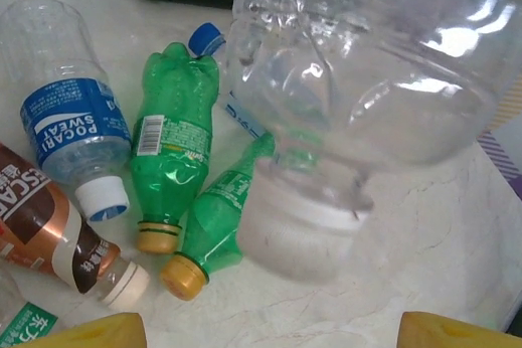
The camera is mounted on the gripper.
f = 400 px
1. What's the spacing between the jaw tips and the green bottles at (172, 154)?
roughly 8.1 inches
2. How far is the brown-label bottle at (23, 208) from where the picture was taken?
roughly 8.7 inches
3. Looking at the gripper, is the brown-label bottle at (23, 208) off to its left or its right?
left
